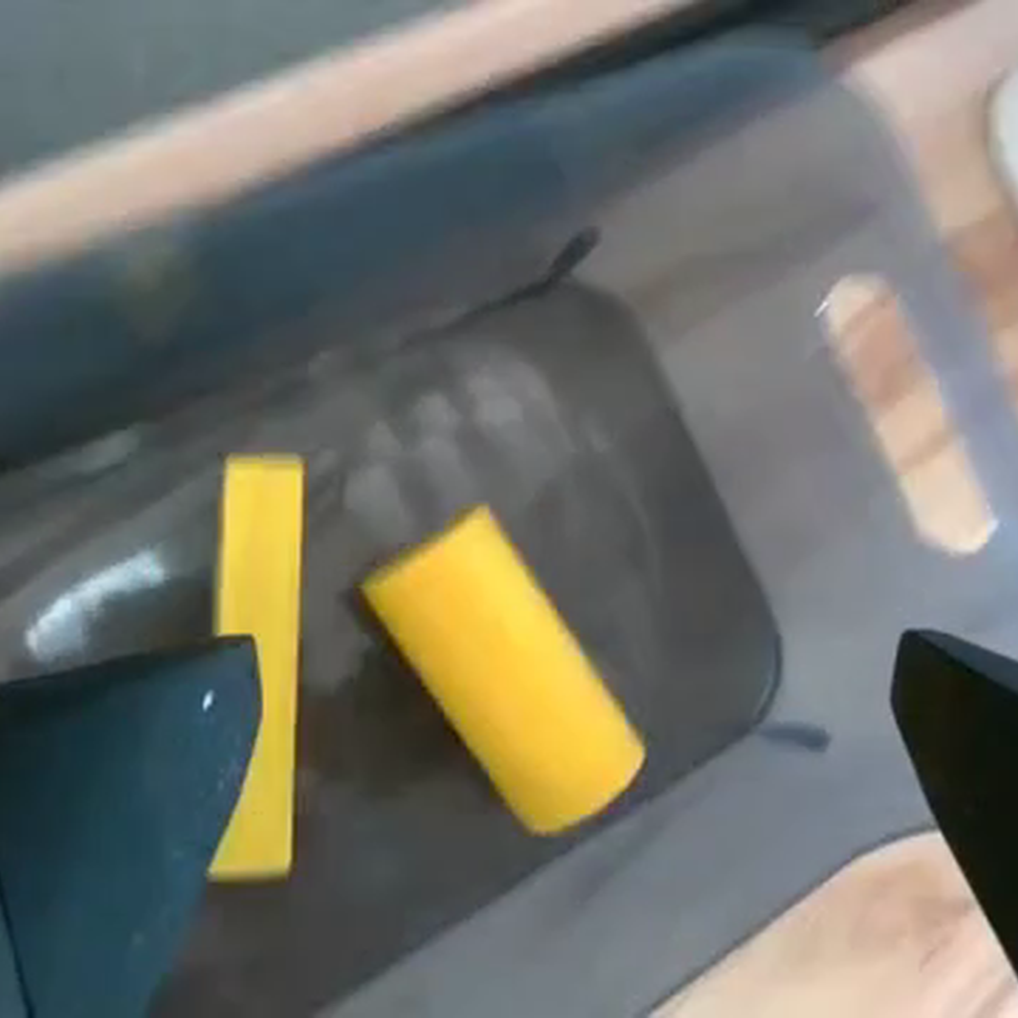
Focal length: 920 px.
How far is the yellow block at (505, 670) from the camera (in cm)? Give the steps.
True size ≈ 6.0 cm
Endpoints: (423, 547), (599, 811)
Apparent size = √((599 − 423)² + (811 − 547)²) = 317 px
Depth = focal length × true size / apparent size = 920 × 6.0 / 317 = 17.4 cm
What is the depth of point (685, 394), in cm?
22.7
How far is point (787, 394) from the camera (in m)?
0.238
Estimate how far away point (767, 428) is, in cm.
23.5
